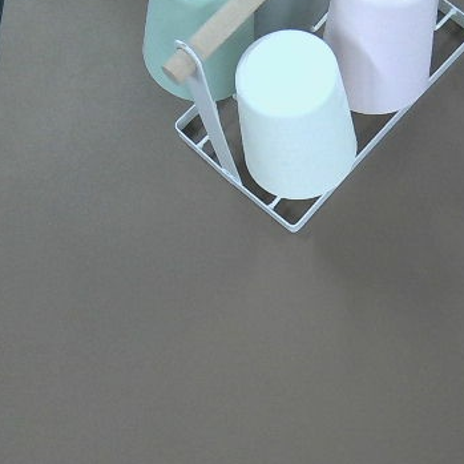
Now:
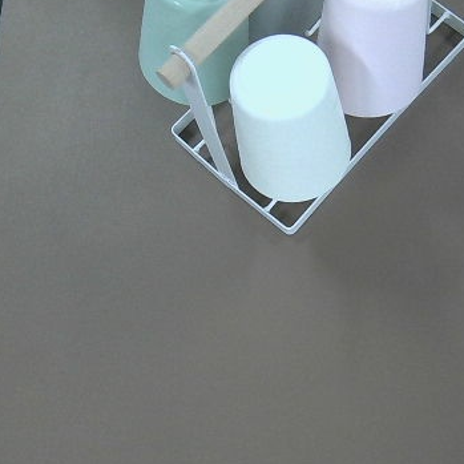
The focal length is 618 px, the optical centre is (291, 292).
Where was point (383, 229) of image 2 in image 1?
[388, 227]
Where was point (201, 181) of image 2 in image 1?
[204, 178]
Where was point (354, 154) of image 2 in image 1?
[359, 151]
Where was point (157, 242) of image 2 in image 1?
[160, 239]
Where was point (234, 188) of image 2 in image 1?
[238, 184]
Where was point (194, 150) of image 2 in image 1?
[198, 147]
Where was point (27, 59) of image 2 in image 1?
[29, 52]
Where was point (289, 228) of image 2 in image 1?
[293, 225]
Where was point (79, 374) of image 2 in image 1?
[80, 371]
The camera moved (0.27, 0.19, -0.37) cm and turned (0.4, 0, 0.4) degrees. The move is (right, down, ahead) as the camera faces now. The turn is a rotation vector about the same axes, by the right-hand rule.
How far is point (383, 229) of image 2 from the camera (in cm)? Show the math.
In image 1: (388, 227)
Lens distortion: small
Without the rotation = (388, 227) rotated by (-0.4, 0, -0.4) degrees = (387, 231)
Disparity in x = 387 - 383 = 4 px, too small to triangulate
Depth by eye ≈ 48.4 cm
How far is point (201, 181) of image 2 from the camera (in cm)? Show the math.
In image 1: (204, 178)
Lens distortion: small
Without the rotation = (204, 178) rotated by (-0.4, 0, -0.4) degrees = (203, 183)
Disparity in x = 203 - 201 = 2 px, too small to triangulate
Depth by eye ≈ 50.3 cm
